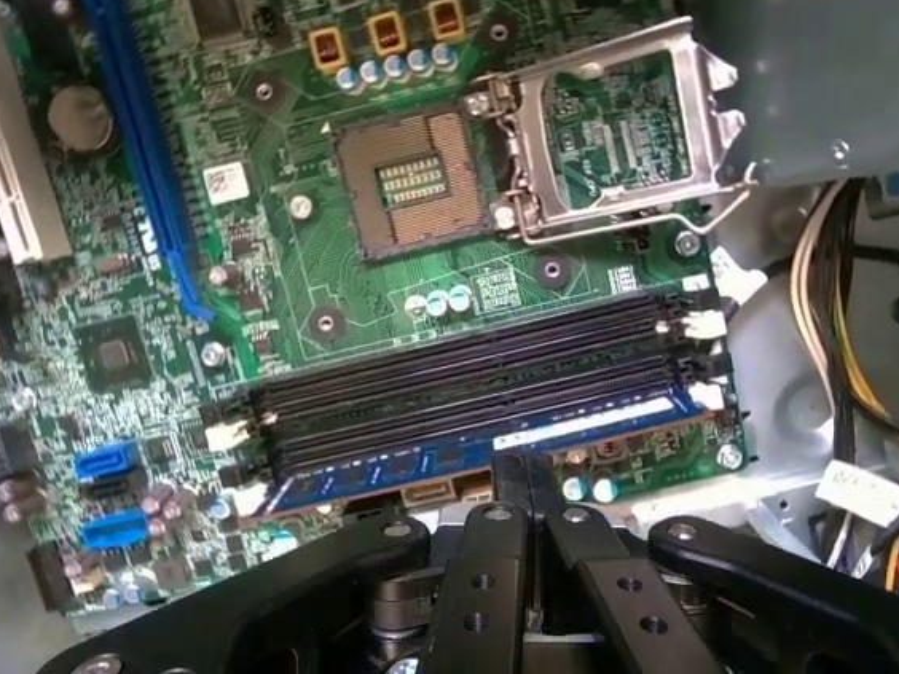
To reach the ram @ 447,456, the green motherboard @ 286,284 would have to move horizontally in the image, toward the right.
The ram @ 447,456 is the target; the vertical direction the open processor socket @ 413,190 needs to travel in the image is down.
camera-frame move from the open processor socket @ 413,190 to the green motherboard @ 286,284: 4.2 cm left, 2.9 cm down and 0.5 cm forward
